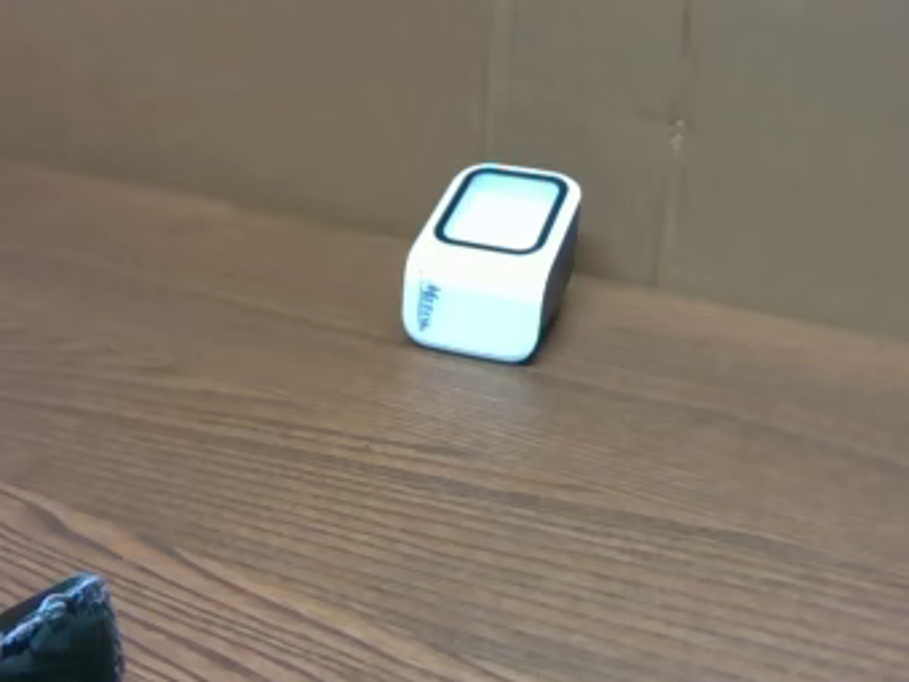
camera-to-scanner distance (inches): 20.8
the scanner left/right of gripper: left
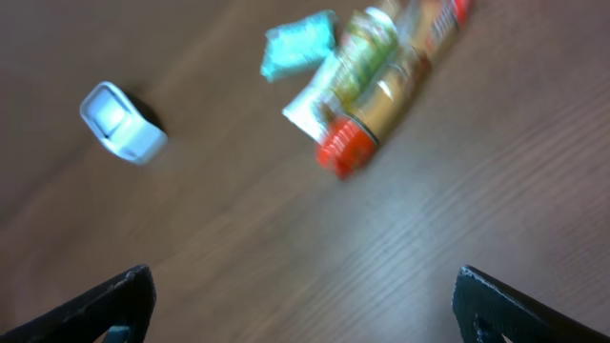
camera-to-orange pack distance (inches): 14.4
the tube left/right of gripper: right
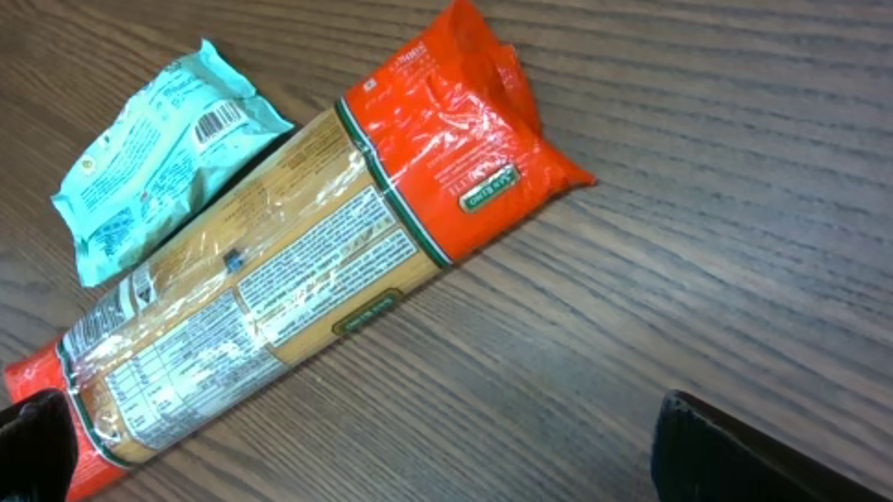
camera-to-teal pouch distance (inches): 12.1
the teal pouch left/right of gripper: left
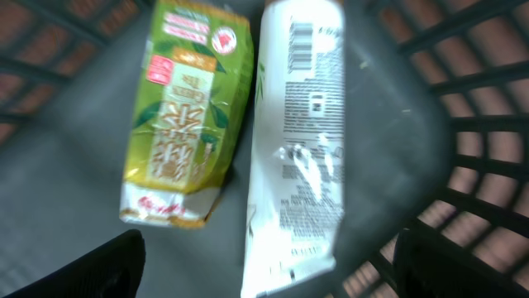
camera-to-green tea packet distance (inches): 6.1
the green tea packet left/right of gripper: left
